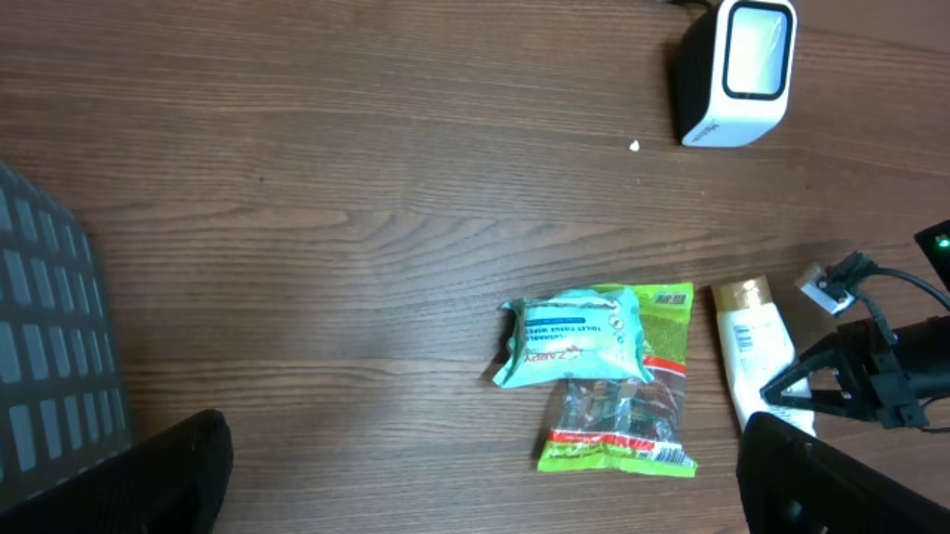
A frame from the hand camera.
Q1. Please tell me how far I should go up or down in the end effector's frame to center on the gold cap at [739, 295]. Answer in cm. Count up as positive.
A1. -14.6

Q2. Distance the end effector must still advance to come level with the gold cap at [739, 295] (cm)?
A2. 31.8

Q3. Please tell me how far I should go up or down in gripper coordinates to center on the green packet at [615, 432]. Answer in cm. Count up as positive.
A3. -23.1

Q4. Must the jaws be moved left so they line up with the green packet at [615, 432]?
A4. no

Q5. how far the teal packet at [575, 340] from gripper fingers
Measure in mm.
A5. 303

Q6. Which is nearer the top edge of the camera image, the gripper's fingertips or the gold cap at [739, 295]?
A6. the gold cap at [739, 295]

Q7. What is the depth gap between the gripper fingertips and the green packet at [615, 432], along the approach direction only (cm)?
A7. 23.4

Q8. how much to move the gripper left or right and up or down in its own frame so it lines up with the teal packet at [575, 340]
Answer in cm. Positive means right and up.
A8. (7.8, -15.0)

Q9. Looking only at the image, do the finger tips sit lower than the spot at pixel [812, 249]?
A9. yes

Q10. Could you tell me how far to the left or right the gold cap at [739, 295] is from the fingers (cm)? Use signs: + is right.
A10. 24.3

